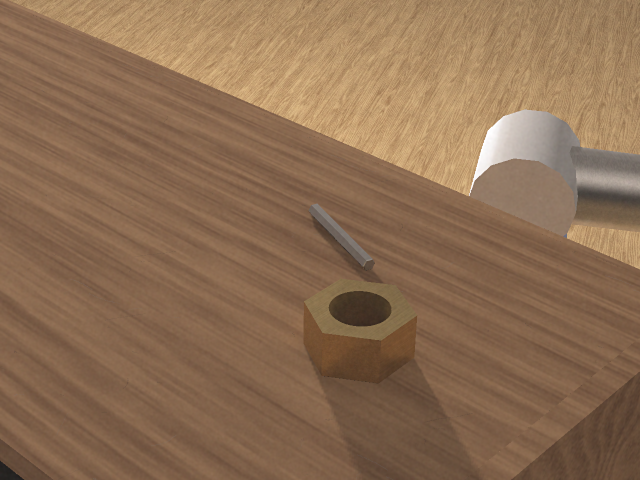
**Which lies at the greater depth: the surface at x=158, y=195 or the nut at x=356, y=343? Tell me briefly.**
The surface at x=158, y=195, by depth.

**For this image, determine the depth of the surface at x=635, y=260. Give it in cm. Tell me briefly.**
It's roughly 292.1 centimeters from the lens.

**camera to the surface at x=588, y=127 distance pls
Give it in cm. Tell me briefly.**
It's about 352.5 centimeters away.

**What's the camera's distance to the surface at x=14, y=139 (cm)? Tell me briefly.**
Depth: 54.0 centimeters.

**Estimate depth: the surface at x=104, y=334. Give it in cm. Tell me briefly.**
I'd estimate 41.8 centimeters.

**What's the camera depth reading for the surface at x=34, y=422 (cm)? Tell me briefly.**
37.9 centimeters from the camera.

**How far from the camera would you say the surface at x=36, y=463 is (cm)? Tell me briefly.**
Its depth is about 36.3 centimeters.

